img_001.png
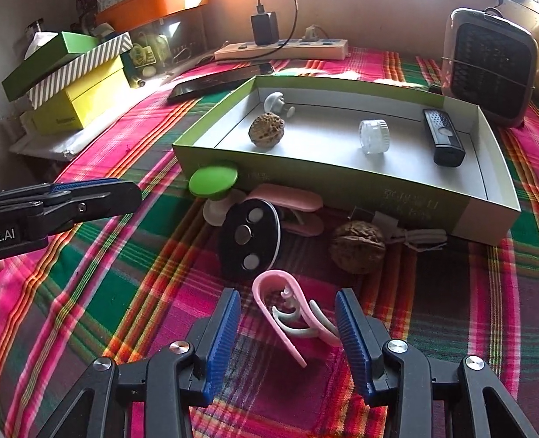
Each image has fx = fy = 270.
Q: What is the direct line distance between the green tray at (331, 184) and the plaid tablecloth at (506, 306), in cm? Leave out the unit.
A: 13.3
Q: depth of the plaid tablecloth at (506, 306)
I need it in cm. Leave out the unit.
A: 10.5
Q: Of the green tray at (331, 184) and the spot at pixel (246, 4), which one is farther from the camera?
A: spot at pixel (246, 4)
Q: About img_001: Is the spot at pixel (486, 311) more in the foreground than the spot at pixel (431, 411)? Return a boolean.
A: false
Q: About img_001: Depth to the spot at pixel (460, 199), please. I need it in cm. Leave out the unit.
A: 12.0
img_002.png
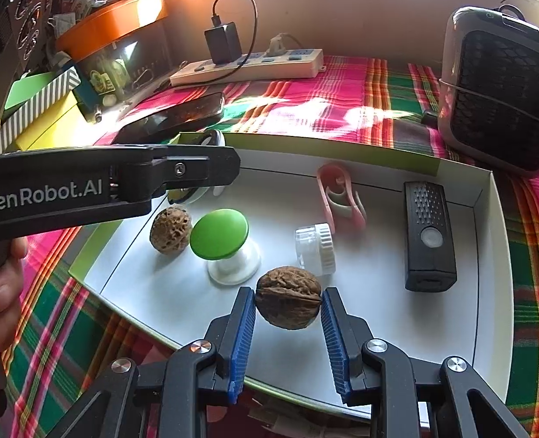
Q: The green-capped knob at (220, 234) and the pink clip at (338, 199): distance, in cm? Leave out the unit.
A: 7.4
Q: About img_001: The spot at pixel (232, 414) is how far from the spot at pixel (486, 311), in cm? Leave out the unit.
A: 14.5
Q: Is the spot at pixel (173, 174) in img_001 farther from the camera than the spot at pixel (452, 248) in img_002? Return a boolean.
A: true
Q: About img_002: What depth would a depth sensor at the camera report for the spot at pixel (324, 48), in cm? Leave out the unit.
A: 42.4
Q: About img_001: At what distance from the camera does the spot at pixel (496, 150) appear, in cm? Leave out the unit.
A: 14.3
